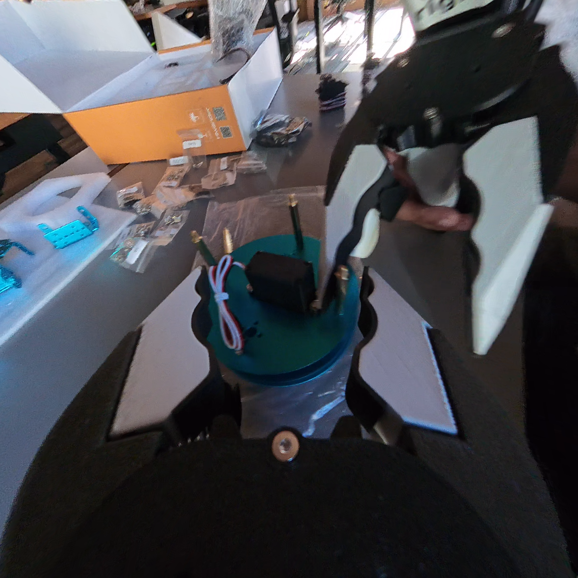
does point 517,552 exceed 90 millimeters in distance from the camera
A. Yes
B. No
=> B
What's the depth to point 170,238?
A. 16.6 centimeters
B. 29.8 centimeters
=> B
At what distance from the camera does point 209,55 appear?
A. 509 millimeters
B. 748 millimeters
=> A
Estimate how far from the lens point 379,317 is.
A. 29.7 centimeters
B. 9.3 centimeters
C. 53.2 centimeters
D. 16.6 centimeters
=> B
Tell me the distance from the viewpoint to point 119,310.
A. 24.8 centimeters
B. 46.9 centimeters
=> A
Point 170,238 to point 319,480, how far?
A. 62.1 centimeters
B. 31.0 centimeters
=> B
